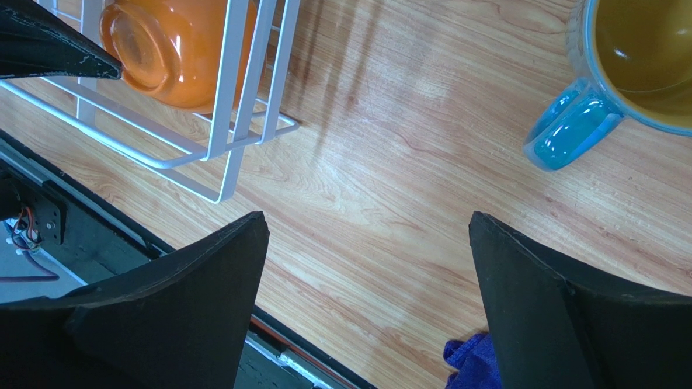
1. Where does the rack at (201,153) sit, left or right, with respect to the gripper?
left
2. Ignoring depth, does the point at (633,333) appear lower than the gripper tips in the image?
yes
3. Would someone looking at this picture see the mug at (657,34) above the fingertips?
yes
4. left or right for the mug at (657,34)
right
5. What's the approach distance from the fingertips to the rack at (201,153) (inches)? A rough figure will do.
about 3 inches
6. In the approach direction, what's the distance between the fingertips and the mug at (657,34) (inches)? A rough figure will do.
about 5 inches
